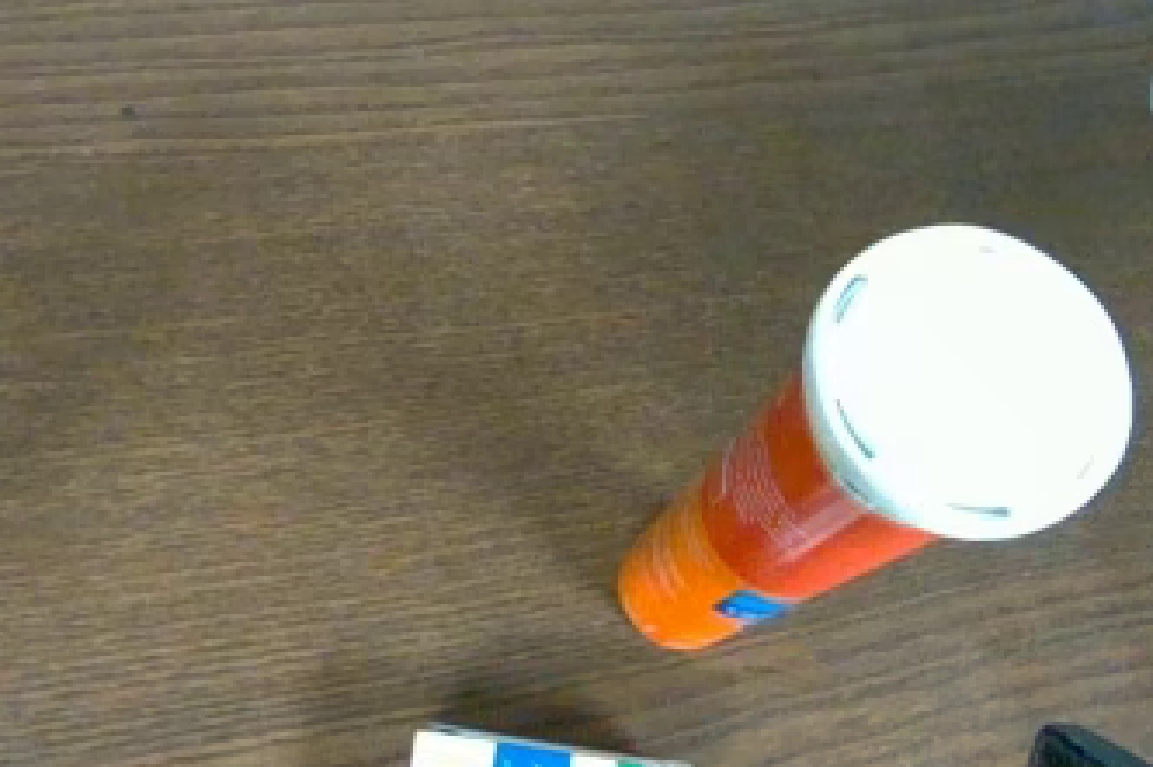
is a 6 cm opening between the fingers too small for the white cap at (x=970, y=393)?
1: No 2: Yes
1
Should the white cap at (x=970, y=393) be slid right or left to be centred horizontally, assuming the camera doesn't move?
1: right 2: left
2
